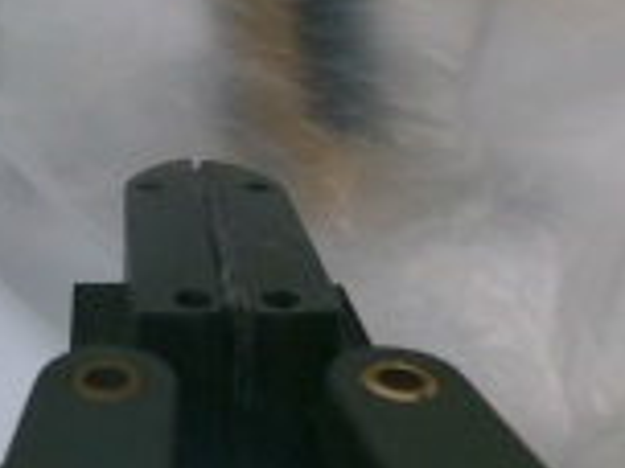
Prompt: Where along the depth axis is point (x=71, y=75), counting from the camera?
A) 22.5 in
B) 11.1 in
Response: B)

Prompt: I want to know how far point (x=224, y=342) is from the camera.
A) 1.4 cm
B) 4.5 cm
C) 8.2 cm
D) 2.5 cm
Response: C)

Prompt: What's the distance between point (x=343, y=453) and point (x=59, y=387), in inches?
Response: 0.9 in

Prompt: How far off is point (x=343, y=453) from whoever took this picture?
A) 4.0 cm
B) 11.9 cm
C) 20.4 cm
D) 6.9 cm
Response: D)

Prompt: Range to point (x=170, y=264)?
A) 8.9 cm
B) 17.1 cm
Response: A)

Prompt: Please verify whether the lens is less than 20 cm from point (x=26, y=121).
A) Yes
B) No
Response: B)

